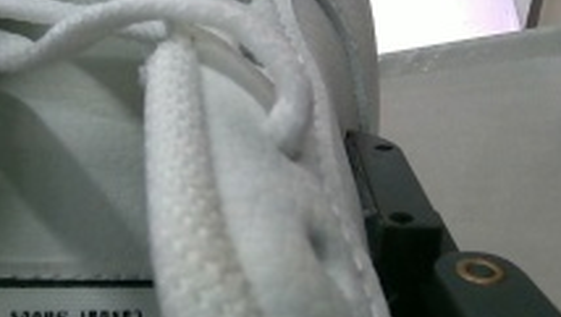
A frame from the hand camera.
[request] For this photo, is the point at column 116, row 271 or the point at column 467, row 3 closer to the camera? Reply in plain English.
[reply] The point at column 116, row 271 is in front.
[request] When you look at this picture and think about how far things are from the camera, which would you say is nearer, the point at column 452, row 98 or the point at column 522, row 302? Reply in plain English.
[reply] The point at column 522, row 302 is in front.
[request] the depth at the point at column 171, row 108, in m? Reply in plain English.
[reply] 0.071 m.
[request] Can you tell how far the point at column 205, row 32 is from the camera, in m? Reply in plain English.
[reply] I'd estimate 0.082 m.
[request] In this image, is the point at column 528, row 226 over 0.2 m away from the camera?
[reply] Yep
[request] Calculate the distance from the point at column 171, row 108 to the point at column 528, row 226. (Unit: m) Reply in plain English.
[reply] My estimate is 0.212 m.
